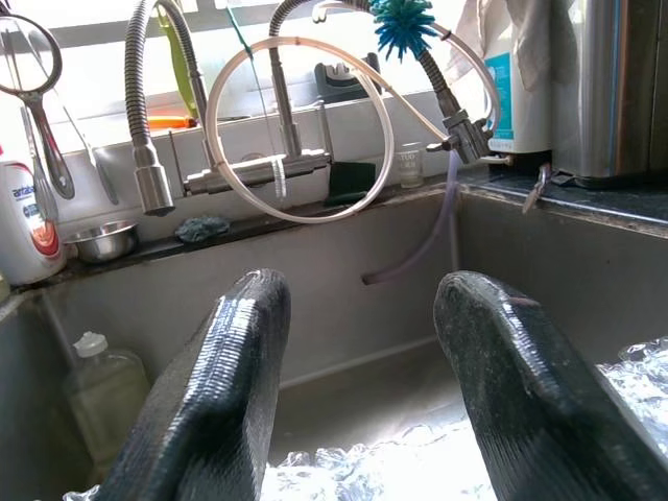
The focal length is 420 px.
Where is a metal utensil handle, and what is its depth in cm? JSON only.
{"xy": [61, 177], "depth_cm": 49.7}
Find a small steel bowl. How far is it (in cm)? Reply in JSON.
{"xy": [108, 242], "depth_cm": 48.6}
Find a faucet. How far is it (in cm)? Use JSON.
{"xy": [256, 172], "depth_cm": 51.8}
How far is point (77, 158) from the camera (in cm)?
50.6
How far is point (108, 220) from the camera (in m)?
0.53
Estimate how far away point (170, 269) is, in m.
0.51
